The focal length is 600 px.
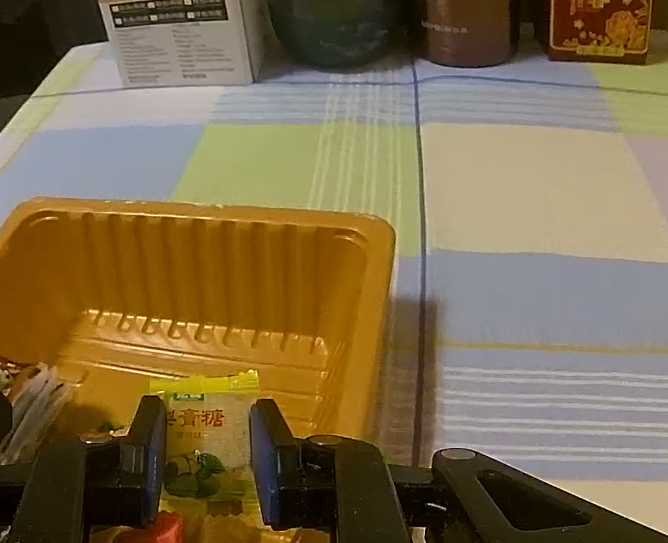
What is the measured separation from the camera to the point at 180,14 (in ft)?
1.596

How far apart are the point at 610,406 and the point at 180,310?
23.7 centimetres

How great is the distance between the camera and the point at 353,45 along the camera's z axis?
20.43 inches

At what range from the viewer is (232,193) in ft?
1.390

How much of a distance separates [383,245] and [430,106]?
0.811 feet

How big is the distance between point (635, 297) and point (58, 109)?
0.519m

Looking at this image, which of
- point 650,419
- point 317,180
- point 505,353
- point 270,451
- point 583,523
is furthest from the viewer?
point 317,180

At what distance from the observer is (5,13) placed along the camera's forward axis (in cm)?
67.8

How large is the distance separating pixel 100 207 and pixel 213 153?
16.4cm

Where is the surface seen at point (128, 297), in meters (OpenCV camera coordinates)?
(-0.117, 0.015, 0.335)

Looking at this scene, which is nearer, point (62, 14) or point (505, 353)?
point (505, 353)

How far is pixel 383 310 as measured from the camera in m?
0.256

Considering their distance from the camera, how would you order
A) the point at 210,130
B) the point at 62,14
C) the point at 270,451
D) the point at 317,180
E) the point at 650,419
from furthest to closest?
the point at 62,14, the point at 210,130, the point at 317,180, the point at 650,419, the point at 270,451

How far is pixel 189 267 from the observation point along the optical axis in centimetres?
31.7

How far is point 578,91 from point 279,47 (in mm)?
285

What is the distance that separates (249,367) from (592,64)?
438 millimetres

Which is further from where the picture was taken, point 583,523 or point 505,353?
point 505,353

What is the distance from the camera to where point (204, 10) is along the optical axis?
48.3 cm

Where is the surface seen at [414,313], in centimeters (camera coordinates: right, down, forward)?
(4.5, 2.3, 33.5)

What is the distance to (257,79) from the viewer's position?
0.537 metres

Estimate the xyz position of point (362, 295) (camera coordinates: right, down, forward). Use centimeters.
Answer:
(1.2, 1.0, 26.2)

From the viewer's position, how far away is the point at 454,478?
0.281 feet

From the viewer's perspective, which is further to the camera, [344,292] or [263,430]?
[344,292]
